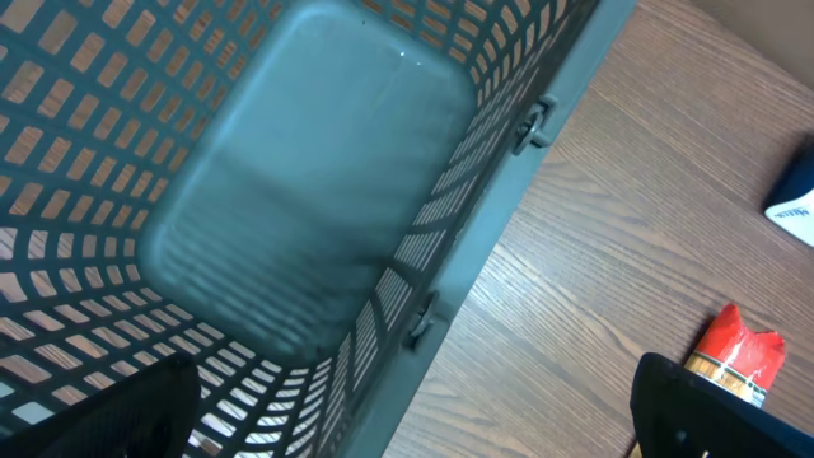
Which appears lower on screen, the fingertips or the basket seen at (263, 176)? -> the fingertips
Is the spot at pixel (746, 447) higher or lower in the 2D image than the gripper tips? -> lower
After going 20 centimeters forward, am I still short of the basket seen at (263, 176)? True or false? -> true
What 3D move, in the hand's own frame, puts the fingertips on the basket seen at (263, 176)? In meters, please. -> left by 0.154 meters, down by 0.068 meters, forward by 0.346 meters
